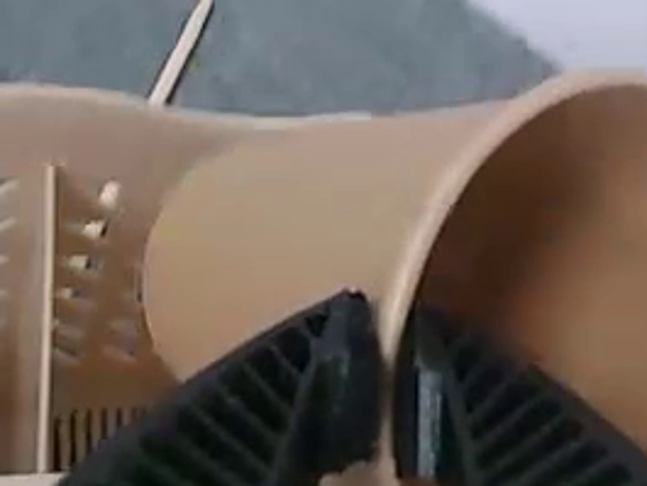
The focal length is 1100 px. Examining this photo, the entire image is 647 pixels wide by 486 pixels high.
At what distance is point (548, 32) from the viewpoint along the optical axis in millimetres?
521

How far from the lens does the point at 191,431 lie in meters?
0.106

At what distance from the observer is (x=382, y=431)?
12.9 cm

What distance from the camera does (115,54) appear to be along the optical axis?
0.449 meters

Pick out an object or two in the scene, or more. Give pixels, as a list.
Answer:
- brown paper cup (511,213)

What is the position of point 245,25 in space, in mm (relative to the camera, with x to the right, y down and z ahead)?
(-33, -92, 469)

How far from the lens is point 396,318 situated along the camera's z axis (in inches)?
5.20

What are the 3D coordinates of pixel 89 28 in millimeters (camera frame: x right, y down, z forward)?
(-93, -86, 451)

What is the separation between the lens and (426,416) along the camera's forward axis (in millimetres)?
119

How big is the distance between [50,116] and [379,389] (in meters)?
0.155

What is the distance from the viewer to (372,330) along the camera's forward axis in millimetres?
130

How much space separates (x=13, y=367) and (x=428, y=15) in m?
0.247

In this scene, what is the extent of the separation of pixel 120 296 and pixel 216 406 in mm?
215

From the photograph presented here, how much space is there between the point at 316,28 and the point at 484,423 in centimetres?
38.6

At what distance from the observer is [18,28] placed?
444mm
